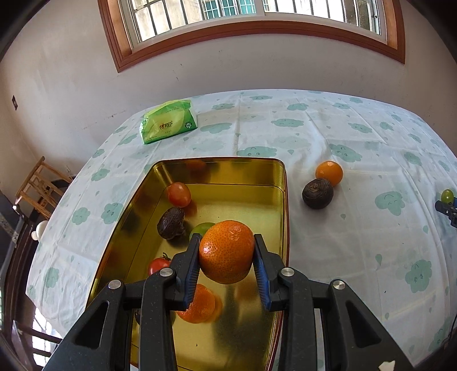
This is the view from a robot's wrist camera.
What's the camera's distance to the dark wrinkled fruit at (171, 225)? Round it. Reply in plain English. Estimated at 18 centimetres.
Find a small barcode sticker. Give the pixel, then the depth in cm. I'd need a view that shows the small barcode sticker, and this one doesn't.
the orange-red tomato at (179, 194) how wide
Round it. Reply in plain English. Around 3 centimetres across.
